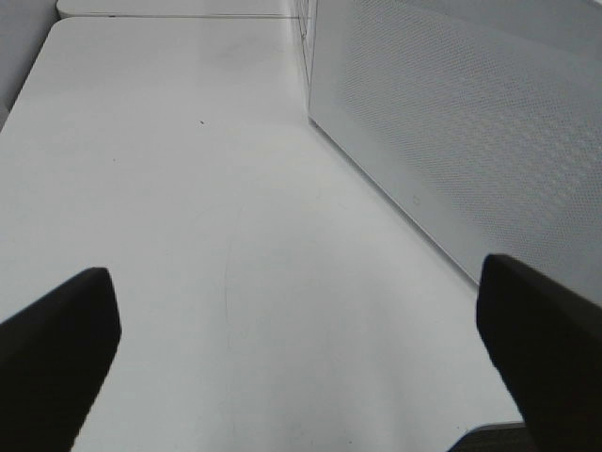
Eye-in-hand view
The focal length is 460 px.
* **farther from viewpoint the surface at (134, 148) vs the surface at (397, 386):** The surface at (134, 148)
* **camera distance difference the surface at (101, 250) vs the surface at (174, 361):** 6 cm
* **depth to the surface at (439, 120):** 36 cm
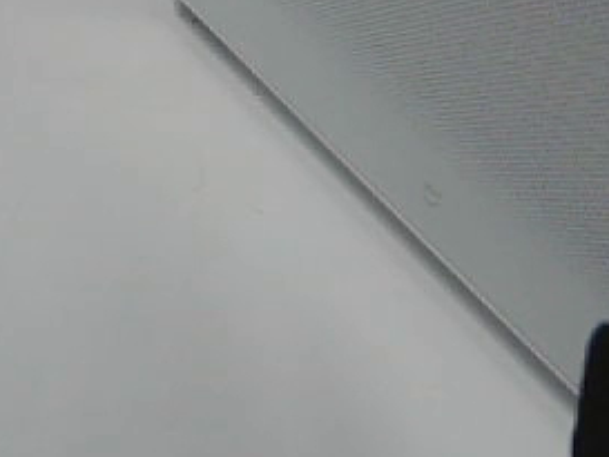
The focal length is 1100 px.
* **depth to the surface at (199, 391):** 41 cm
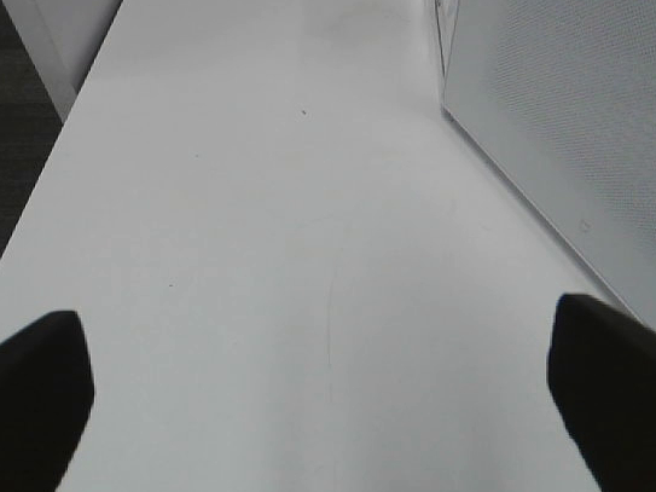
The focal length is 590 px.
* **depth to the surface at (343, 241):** 45 cm
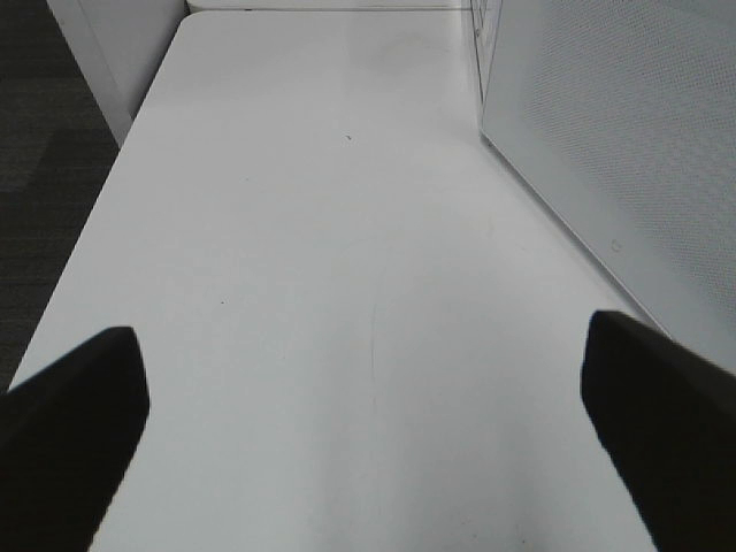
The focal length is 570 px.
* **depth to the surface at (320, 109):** 58 cm
